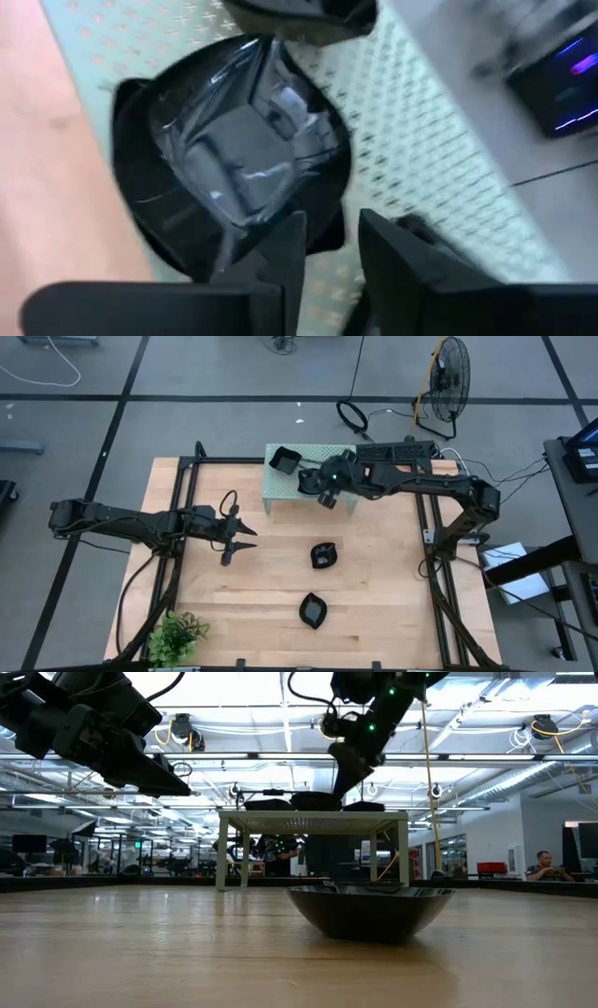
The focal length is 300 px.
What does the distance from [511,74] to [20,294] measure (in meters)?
2.484

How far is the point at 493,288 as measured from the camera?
0.041m

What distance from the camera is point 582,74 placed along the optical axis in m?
1.704

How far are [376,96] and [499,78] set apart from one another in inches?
89.57

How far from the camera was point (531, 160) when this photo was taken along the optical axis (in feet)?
5.901

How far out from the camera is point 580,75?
5.602ft

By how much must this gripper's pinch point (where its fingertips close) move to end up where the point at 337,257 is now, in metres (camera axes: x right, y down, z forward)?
(0.008, 0.024, 0.039)

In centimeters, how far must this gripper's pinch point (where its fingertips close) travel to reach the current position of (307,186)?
1.8

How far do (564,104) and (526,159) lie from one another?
411 millimetres

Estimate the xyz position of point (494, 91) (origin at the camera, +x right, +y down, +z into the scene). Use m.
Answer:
(1.245, -0.509, 1.922)

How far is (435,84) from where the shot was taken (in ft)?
0.734

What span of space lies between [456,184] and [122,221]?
25.2cm

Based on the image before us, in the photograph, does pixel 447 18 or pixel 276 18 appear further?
pixel 447 18

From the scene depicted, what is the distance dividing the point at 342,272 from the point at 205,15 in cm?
16.3

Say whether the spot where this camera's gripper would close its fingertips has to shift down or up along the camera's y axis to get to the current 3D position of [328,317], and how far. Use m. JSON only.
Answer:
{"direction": "down", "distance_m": 0.049}

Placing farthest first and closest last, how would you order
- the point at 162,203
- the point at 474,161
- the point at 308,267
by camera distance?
the point at 474,161, the point at 308,267, the point at 162,203

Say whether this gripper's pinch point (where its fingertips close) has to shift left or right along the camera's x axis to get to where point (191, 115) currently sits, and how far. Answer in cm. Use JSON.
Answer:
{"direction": "left", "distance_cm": 5.2}

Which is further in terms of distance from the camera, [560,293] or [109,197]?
[109,197]

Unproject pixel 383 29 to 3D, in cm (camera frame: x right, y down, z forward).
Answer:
(6.3, -10.7, 22.8)

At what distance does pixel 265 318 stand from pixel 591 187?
8.517ft

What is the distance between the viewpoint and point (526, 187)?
1677 mm

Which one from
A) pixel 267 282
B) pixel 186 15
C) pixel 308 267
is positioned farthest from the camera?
pixel 186 15

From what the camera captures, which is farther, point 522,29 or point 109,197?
point 522,29

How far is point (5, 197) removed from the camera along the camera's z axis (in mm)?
223

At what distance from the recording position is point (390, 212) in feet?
0.552

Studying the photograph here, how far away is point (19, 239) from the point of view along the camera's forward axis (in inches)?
8.51

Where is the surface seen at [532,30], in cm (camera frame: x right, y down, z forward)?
(160.2, -96.8, 205.9)
